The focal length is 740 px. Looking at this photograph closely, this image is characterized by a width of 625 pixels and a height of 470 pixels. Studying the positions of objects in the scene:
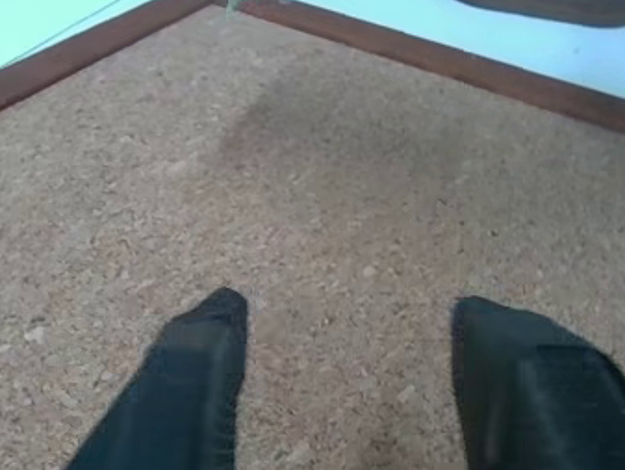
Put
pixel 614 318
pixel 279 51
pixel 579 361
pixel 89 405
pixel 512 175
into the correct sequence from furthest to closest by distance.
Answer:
pixel 279 51, pixel 512 175, pixel 614 318, pixel 89 405, pixel 579 361

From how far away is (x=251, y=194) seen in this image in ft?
0.63

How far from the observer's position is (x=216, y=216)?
0.601 feet

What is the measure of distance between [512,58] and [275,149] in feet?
0.40

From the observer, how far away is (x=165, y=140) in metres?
0.21

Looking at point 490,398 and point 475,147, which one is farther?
point 475,147

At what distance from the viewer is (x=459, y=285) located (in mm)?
169

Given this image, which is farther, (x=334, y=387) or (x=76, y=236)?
(x=76, y=236)

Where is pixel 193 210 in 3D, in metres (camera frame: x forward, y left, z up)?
(0.184, 0.030, 0.006)

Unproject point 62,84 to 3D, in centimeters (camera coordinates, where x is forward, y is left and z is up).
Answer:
(23.3, 8.0, 4.8)

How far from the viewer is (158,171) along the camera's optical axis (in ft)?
0.65

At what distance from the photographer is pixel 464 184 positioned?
0.20 m

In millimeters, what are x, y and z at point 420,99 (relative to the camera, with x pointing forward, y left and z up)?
(235, -34, 43)

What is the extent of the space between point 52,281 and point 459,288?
9.2 centimetres

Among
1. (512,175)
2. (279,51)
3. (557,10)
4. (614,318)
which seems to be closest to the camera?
(614,318)

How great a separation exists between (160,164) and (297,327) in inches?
2.78

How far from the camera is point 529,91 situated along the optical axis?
24.1 cm

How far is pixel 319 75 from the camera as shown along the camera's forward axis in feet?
0.81

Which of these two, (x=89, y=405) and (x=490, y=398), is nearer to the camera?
(x=490, y=398)

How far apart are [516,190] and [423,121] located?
1.58 inches

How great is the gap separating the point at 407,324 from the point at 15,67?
0.518 ft

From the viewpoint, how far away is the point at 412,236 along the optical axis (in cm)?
18.1

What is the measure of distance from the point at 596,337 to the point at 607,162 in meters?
0.07
